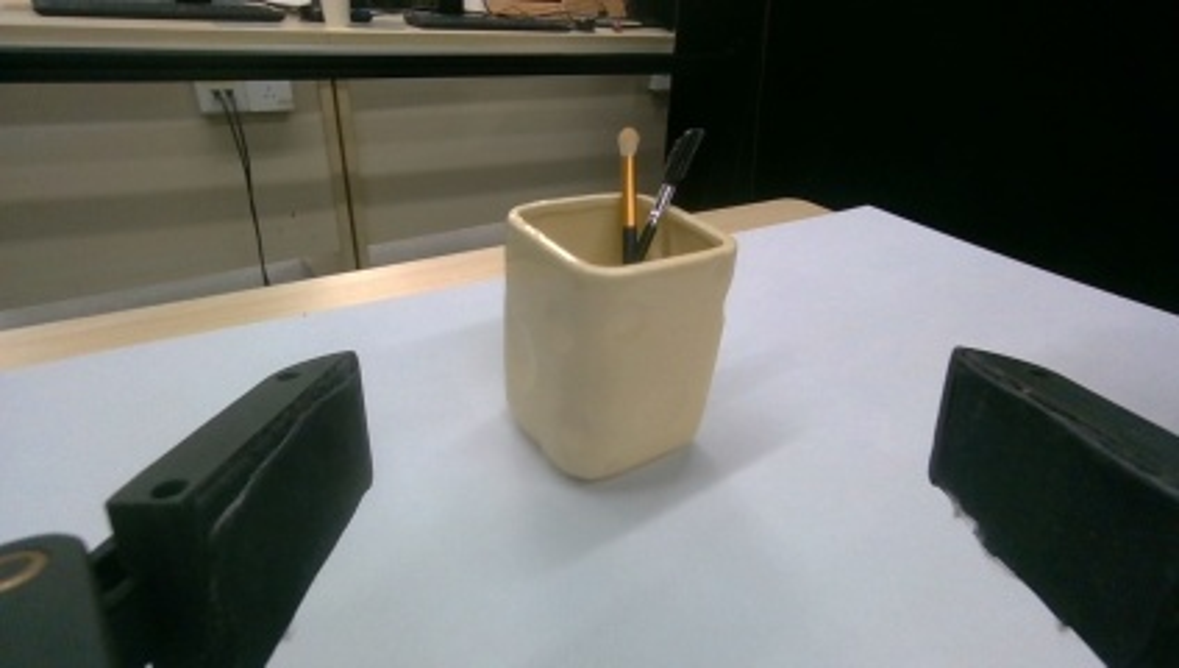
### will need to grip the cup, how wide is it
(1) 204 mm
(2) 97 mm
2

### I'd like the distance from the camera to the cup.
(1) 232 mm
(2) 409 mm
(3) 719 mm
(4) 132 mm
1

